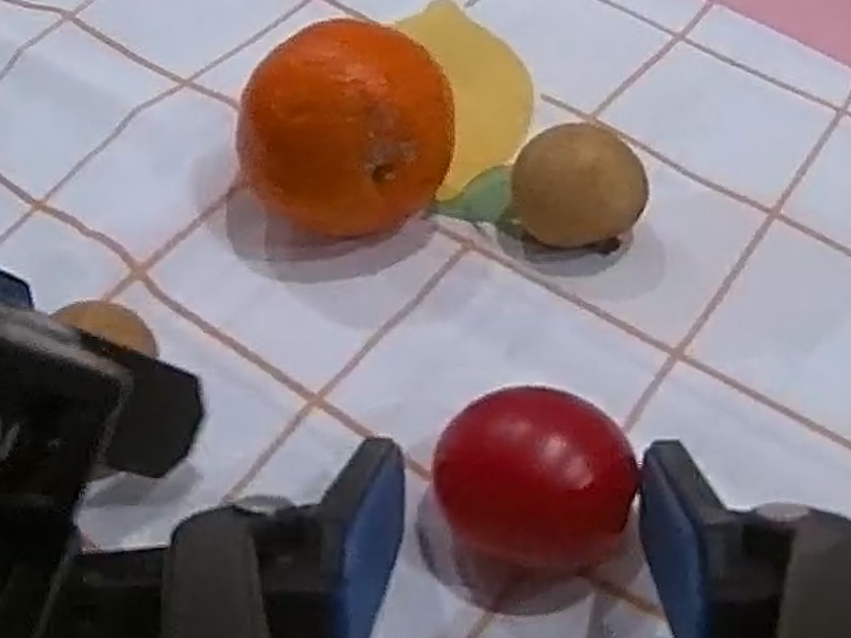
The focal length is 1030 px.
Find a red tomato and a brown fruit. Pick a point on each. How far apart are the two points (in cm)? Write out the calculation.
Red tomato: at (537, 475), depth ≈ 13.1 cm
Brown fruit: at (575, 180), depth ≈ 20.1 cm
Gap in the image plane ≈ 4.2 cm
Depth gap = 20.1 - 13.1 = 7.0 cm
Distance = √(gap in the image plane² + depth gap²) = √(4.2² + 7.0²) = 8.2 cm
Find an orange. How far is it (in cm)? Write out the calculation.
Position in the image: (346, 118)
Opposite edges: (346, 19), (346, 237)
Size in the image = 237 - 19 = 218 px
Real size ≈ 4.2 cm
Distance = focal length × real size / size in the image = 1030 × 4.2 / 218 = 19.8 cm
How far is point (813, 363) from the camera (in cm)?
19.8
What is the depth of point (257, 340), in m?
0.189
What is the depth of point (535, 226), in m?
0.207
